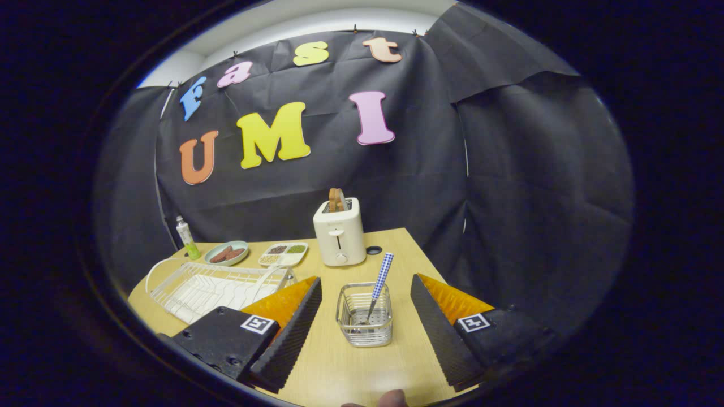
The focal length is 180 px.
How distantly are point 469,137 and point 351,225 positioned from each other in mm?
691

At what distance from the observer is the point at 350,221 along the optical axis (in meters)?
0.454

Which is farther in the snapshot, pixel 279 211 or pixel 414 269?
pixel 279 211

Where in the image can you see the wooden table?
[351,373]

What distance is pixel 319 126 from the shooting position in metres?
0.708

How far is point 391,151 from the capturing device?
0.782 meters

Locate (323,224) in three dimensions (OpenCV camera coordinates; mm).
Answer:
(-109, 47, 449)

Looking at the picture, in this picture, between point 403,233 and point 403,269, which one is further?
point 403,233

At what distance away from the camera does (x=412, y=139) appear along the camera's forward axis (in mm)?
780

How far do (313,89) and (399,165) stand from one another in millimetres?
603

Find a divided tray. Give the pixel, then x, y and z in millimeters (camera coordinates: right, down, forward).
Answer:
(284, 254), at (-283, 180, 558)

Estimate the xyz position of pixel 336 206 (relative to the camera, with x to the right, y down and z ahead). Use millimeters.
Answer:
(-91, -6, 535)

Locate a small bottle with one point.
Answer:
(186, 237)

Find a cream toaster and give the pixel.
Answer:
[339, 235]

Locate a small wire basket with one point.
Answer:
[364,322]

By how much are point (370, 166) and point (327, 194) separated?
0.773 ft

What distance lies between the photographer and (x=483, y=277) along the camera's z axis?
0.672 metres

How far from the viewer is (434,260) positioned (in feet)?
3.078

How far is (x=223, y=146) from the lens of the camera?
62.8 centimetres

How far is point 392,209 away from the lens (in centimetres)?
84.8

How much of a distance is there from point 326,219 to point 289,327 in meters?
0.387

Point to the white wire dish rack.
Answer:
(209, 288)

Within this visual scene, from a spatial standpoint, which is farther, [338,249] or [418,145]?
[418,145]
